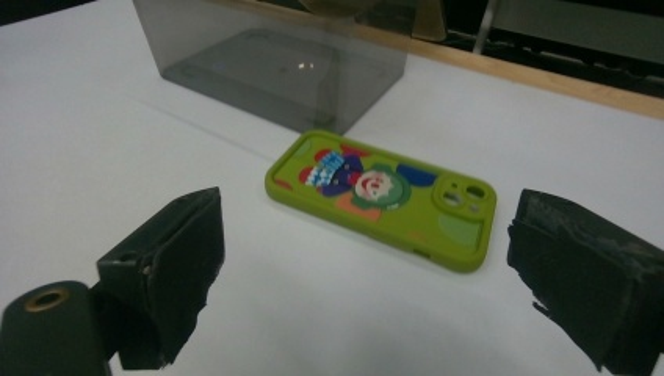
the box depth (from camera): 248 millimetres
the phone case depth (from camera): 223 millimetres
estimated 3D distance, the box near (x=303, y=66) to the phone case near (x=420, y=207): 131 millimetres
approx. length of the phone case: 148 millimetres
